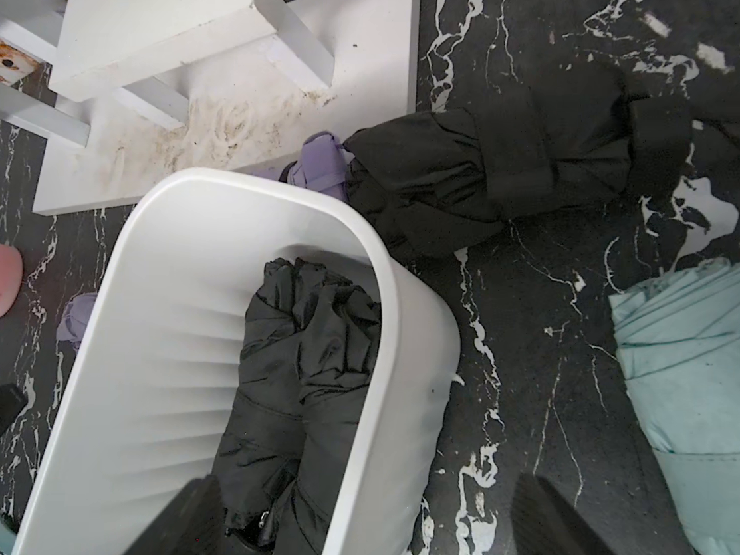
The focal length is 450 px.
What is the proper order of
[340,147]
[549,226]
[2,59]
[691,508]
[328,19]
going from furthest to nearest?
[2,59]
[328,19]
[340,147]
[549,226]
[691,508]

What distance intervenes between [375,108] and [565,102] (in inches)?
5.47

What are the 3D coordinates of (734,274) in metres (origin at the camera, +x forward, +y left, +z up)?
(0.179, -0.146, 0.002)

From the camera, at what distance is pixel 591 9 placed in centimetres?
26.8

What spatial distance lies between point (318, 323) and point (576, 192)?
0.483 feet

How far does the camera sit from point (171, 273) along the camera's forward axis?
0.25 m

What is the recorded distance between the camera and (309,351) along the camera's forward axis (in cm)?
24.6

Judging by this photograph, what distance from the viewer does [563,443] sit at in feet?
0.80

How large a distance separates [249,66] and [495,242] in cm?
26.4

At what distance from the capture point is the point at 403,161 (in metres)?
0.24

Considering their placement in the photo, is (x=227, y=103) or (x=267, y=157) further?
(x=227, y=103)

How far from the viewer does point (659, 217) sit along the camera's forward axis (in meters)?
0.24

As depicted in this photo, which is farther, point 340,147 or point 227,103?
point 227,103

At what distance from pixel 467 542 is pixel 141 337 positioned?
0.21 meters

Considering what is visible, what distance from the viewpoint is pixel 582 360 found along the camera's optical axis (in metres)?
0.24

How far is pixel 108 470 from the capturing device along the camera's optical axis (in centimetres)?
25.2

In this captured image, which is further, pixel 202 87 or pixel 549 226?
pixel 202 87

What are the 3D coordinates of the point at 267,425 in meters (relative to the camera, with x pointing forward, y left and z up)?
(0.275, 0.062, -0.082)

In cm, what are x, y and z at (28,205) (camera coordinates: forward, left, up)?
(54.7, 42.3, 8.4)

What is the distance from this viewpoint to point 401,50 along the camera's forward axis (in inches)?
12.33

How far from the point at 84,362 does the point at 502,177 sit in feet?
0.76

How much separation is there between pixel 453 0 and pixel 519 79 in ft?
0.28

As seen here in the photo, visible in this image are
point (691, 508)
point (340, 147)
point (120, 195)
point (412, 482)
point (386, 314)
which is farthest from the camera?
point (120, 195)
